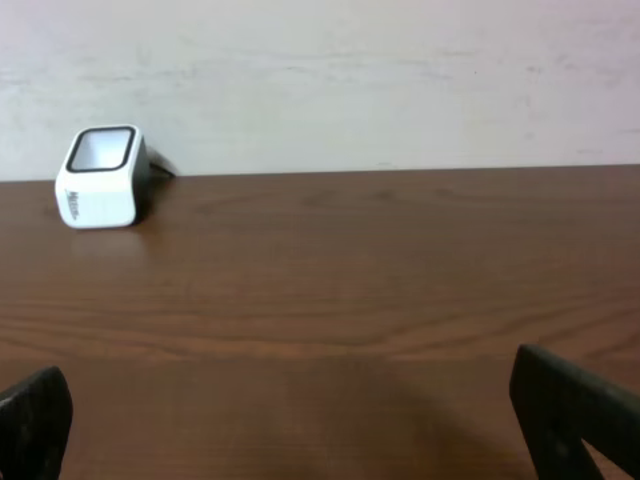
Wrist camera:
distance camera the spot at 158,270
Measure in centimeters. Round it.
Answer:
41 cm
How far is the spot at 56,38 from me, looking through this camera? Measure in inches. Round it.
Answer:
20 in
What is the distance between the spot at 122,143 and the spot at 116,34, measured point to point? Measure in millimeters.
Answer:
138 mm
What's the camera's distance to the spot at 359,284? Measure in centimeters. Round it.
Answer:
40 cm
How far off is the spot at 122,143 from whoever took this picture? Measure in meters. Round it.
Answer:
0.50 m
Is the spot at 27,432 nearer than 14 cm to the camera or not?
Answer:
yes
